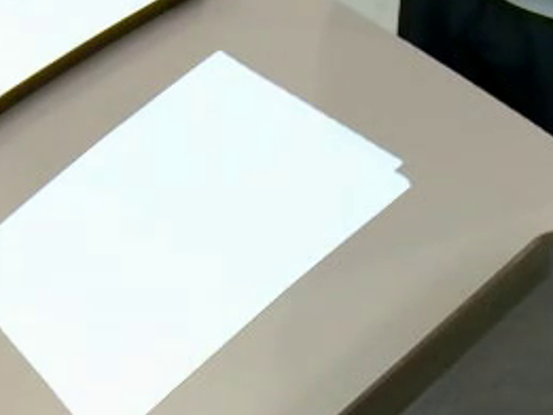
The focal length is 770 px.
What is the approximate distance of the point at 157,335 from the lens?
52.0 centimetres

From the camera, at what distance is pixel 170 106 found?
2.152 ft

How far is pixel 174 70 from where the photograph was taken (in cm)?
68.6

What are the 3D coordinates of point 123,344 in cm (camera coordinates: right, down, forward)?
(-10.6, 9.2, 51.9)

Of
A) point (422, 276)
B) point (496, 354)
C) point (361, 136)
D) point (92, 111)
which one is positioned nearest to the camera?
point (496, 354)

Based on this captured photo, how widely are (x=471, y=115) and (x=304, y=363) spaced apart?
0.258m

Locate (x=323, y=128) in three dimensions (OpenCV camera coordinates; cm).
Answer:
(3.7, -6.5, 62.1)

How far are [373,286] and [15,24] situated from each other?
1.583ft

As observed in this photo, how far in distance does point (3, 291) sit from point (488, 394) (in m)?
0.362

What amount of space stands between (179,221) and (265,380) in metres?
0.150

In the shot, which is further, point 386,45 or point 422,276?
point 386,45

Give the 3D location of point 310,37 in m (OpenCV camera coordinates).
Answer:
(0.029, -0.157, 0.693)

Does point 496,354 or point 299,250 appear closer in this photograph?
point 496,354

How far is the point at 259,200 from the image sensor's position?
0.582m

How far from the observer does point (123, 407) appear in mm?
489

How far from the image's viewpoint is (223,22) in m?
0.720

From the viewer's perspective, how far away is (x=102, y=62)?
0.706 metres

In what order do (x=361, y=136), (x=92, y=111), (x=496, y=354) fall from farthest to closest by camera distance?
(x=92, y=111) > (x=361, y=136) > (x=496, y=354)

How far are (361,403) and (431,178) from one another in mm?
205

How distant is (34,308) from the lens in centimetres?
54.7

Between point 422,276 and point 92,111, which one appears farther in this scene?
point 92,111

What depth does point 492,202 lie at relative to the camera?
0.560 meters

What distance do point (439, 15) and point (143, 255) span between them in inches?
17.36
